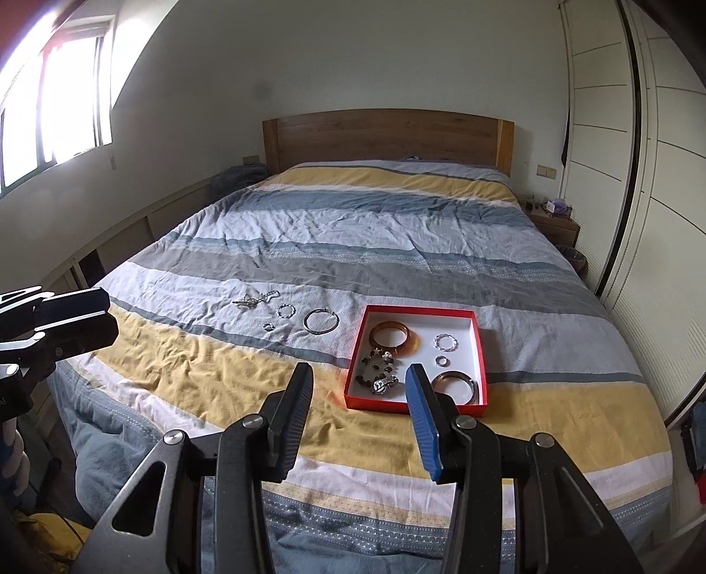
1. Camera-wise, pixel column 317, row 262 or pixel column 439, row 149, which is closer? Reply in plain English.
Pixel column 317, row 262 is in front.
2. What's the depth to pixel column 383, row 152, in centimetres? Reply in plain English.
Depth: 171.8cm.
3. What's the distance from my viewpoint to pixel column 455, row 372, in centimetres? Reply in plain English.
Close to 41.0cm.
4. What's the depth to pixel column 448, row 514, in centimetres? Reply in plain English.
Looks like 23.7cm.
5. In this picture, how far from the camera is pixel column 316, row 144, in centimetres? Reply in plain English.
177.5cm, roughly.
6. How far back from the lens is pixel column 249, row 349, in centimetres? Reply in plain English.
47.3cm, roughly.
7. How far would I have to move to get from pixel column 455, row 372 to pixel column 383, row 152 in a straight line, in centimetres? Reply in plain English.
The distance is about 175.3cm.
